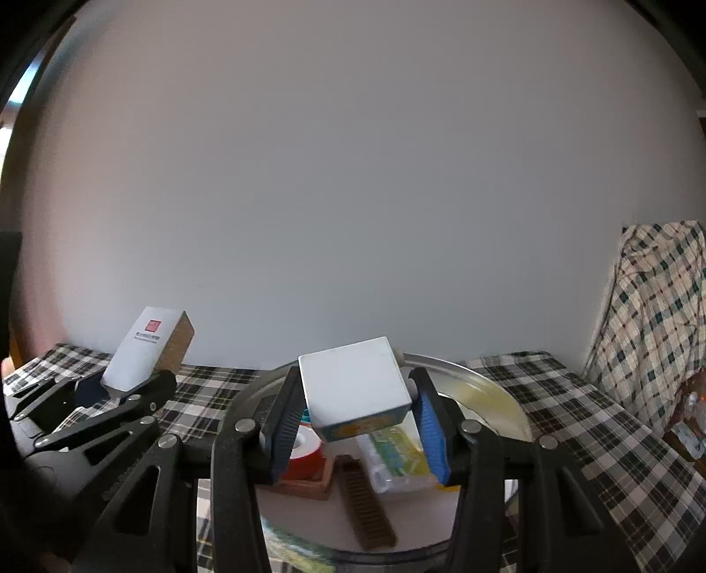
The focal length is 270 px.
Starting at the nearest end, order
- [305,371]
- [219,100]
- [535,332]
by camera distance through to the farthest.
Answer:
1. [305,371]
2. [219,100]
3. [535,332]

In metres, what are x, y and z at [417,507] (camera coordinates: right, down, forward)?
(0.049, 0.163, 0.167)

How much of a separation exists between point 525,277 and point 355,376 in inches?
16.80

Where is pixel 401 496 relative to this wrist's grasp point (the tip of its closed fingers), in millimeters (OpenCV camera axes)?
(34, 111, 38)

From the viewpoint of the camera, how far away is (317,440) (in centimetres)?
19.8

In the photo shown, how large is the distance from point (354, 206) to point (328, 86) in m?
0.197

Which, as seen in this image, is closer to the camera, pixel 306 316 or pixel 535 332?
pixel 306 316

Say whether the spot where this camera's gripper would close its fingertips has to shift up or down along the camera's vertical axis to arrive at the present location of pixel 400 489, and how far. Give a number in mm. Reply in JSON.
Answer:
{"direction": "down", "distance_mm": 101}

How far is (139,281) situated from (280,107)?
367mm

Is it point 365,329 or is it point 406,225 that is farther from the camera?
point 365,329

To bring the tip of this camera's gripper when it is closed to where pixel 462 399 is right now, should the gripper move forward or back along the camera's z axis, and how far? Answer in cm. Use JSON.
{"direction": "forward", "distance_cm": 16.1}

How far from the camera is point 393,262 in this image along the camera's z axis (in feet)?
1.248

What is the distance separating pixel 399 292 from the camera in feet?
1.287

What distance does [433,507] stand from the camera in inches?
6.51

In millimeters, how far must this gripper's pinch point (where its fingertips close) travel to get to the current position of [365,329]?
274

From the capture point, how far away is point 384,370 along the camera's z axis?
0.100 m

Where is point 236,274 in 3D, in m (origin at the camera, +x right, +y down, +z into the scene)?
(-0.175, -0.042, 0.371)

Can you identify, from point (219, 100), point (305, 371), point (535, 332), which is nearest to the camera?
point (305, 371)

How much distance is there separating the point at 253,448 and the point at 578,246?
0.592 metres

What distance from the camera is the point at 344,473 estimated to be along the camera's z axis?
0.626 ft

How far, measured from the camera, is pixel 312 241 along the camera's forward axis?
36.6 centimetres

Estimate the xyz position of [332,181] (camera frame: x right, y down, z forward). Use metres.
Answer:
(-0.032, -0.168, 0.346)

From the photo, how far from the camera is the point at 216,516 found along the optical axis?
1.53 inches

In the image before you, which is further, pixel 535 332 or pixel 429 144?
pixel 535 332

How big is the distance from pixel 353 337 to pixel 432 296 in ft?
0.438

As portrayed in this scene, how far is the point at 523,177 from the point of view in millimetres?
354

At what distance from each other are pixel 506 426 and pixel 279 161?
0.426m
